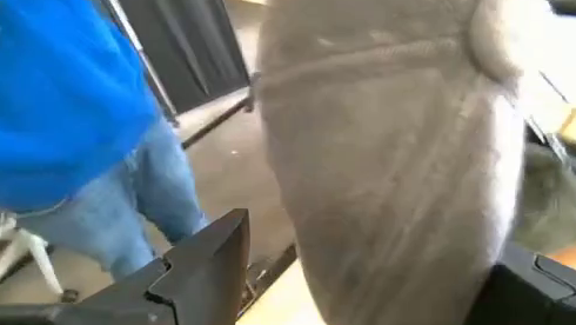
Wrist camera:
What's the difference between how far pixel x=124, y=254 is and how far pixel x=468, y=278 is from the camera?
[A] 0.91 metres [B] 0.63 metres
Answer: A
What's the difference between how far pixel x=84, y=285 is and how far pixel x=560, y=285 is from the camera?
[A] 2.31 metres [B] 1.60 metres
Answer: B
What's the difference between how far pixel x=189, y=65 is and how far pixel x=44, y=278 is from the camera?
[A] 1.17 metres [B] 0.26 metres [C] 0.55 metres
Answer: C
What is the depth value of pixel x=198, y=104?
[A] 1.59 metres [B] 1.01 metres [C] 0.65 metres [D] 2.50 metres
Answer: D
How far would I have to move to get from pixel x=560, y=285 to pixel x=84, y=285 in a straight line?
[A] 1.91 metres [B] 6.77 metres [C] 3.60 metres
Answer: A
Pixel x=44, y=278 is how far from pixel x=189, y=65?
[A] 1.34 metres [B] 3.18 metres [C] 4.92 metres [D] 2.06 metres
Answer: A
